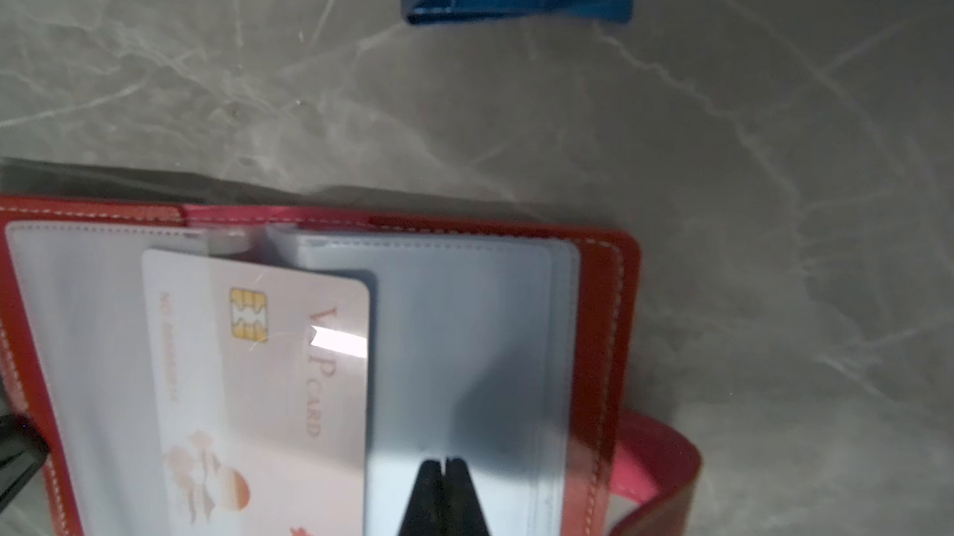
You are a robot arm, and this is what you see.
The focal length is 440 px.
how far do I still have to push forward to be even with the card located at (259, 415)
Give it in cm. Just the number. 1.6
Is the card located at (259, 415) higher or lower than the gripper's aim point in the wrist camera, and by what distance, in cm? up by 0.2
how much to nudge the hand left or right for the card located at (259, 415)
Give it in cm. left by 4.1
